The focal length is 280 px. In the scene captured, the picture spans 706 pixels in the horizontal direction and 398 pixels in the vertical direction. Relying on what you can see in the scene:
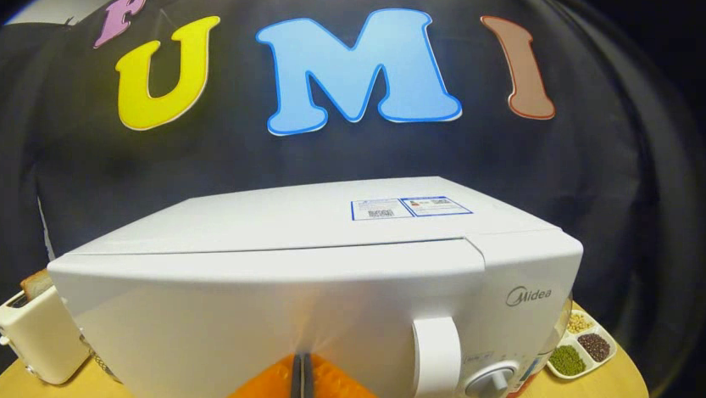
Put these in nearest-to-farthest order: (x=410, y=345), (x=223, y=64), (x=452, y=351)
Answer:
(x=452, y=351)
(x=410, y=345)
(x=223, y=64)

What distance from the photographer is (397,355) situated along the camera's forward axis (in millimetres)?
125

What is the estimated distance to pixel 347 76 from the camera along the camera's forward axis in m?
0.470

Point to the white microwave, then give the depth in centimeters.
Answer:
(303, 287), 11.2 centimeters

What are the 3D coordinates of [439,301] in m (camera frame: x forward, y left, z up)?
(0.117, -0.042, -0.052)

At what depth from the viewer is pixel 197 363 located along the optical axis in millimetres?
128

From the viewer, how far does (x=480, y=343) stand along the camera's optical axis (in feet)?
0.413

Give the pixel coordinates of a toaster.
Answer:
(36, 334)

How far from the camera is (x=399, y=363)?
126 millimetres

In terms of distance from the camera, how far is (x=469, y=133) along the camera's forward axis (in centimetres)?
47.8

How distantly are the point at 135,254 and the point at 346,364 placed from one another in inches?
6.11

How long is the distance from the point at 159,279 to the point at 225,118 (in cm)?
47.2

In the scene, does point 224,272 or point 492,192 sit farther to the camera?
point 492,192

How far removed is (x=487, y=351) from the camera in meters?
0.128

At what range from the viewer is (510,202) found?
0.496 meters

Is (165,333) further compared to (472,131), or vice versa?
(472,131)

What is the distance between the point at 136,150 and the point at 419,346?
27.02 inches

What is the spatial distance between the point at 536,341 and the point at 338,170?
434 millimetres

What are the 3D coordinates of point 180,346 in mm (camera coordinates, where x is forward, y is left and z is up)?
(124, 106, -102)
